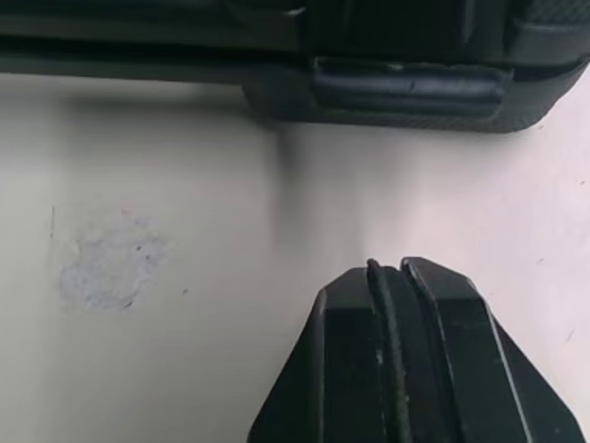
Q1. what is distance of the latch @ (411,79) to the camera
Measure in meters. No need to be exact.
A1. 0.09 m

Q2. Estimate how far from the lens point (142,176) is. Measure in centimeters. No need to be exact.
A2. 12 cm

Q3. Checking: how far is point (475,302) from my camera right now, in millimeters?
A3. 72 mm

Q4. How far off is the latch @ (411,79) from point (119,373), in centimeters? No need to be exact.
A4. 7 cm

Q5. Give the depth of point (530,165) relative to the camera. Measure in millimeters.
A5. 120 mm

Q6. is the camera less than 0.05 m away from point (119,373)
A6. nope

